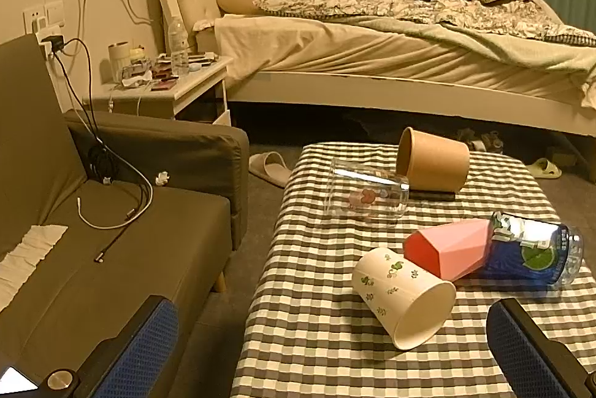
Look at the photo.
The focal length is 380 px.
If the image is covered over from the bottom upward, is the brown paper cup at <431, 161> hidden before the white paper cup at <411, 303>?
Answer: no
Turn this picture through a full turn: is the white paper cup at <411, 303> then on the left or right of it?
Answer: right
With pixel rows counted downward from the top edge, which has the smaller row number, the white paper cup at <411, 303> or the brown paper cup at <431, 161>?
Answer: the brown paper cup
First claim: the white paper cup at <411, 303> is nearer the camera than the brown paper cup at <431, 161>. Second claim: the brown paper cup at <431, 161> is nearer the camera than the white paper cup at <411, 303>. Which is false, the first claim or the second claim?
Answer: the second claim
